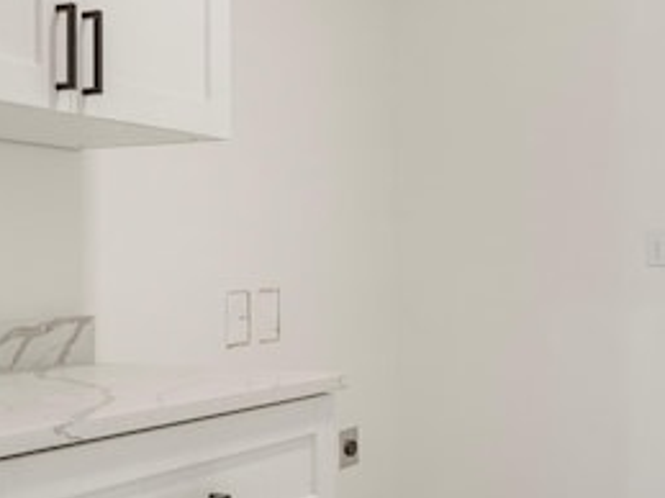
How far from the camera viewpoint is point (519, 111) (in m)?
3.29

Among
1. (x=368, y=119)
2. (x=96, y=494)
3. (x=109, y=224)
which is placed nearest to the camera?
(x=96, y=494)

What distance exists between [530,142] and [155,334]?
1.35 meters

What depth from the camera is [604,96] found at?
3.15 m

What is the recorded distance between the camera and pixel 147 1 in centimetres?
182

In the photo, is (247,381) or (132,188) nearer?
(247,381)

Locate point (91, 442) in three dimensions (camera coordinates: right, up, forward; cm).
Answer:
(-30, -24, 140)

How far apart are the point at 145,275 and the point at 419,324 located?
4.04ft

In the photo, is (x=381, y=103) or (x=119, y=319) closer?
(x=119, y=319)

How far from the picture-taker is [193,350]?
2610 millimetres

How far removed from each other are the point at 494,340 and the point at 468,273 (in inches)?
8.5

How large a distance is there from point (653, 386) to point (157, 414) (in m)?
1.95

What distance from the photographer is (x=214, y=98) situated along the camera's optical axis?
197cm

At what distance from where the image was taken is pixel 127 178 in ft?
7.87

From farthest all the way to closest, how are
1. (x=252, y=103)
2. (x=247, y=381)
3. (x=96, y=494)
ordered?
1. (x=252, y=103)
2. (x=247, y=381)
3. (x=96, y=494)

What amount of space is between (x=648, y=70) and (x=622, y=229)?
45 centimetres

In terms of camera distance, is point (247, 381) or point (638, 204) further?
point (638, 204)

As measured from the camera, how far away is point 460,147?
3387mm

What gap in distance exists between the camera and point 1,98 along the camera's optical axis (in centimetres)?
157

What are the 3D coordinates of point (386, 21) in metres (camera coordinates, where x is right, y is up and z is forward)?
(0.17, 0.70, 3.45)

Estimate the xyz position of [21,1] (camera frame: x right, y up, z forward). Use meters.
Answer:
(-0.44, 0.35, 1.60)

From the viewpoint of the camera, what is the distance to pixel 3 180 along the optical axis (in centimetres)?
206

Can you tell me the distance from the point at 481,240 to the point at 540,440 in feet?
2.03
